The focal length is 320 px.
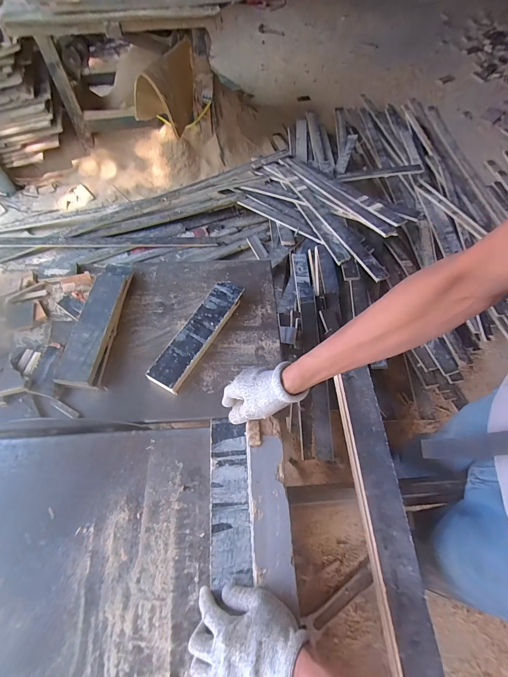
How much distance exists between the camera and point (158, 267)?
0.729 metres

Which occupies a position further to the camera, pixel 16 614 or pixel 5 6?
pixel 5 6

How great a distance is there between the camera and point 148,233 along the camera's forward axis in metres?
1.603

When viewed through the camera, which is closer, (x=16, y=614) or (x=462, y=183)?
(x=16, y=614)

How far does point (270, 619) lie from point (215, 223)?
5.495 ft

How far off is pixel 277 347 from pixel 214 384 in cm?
15.2

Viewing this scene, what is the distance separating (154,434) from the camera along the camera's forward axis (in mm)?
571

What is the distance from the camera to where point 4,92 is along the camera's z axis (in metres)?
1.305

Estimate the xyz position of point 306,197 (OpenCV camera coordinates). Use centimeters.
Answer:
(26.7, -71.6, 160.3)

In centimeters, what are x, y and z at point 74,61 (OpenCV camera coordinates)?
(-80.2, -124.3, 142.2)

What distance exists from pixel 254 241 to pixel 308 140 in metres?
0.868

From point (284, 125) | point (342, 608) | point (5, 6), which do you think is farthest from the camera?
point (284, 125)

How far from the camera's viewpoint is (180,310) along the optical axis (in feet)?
2.262

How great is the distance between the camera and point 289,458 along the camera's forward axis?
119.7cm

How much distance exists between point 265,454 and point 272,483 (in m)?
0.044

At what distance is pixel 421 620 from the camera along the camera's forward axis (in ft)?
1.554

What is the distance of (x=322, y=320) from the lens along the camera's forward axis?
1.293 m

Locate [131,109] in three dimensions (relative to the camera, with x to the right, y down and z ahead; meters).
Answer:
(-0.623, -1.169, 1.619)

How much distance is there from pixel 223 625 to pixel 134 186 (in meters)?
1.968

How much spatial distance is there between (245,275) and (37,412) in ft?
1.619

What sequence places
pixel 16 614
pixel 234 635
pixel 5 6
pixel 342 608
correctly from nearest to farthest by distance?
1. pixel 234 635
2. pixel 16 614
3. pixel 342 608
4. pixel 5 6

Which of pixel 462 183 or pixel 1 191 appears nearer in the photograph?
pixel 1 191

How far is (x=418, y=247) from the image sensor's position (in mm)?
1825
